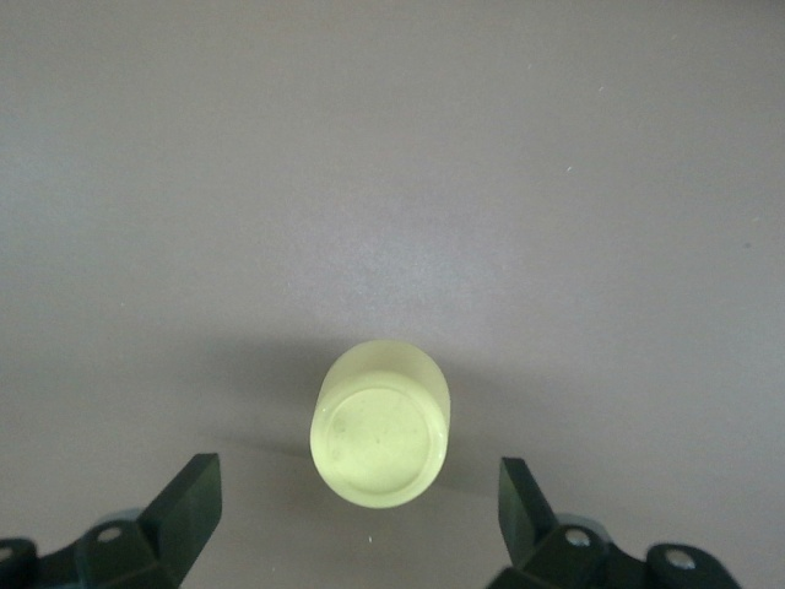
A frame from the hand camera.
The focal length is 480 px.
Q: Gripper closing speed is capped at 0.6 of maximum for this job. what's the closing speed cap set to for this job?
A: 0.6 of maximum
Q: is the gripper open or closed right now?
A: The gripper is open.
Q: To get my fingers lined up with the yellow cup seen at x=382, y=436, which way and how far do I move sideways?
A: That's 0.6 centimeters to the right.
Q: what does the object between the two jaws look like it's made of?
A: It looks like it's made of plastic.
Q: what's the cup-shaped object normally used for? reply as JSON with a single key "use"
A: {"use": "holding drinks"}
Q: How far does the hand need to go straight ahead to be even with the yellow cup seen at x=382, y=436?
A: Estimated 2.9 centimeters.
